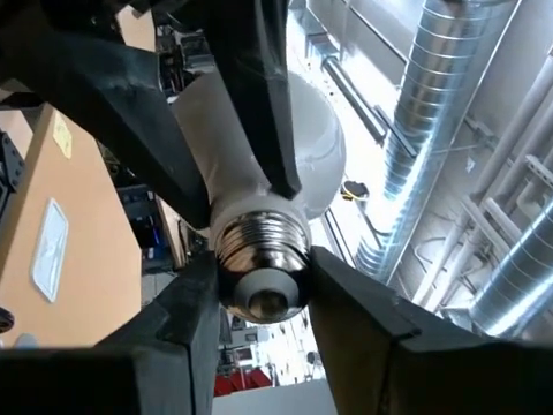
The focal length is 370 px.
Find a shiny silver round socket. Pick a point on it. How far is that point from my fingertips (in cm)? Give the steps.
Where the fingertips would meet: at (258, 272), depth ≈ 10.9 cm
Shiny silver round socket: at (263, 246), depth ≈ 9.7 cm
Forward = object depth - fingertip depth = 9.7 - 10.9 = -1.2 cm
Right of the fingertips ≈ 0.0 cm
Down from the fingertips ≈ -0.9 cm
Distance = √(forward² + right² + down²) = √((-1.2)² + 0.0² + (-0.9)²) = 1.5 cm
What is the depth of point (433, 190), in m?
3.342
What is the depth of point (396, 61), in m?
3.279
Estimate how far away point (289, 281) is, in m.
0.093
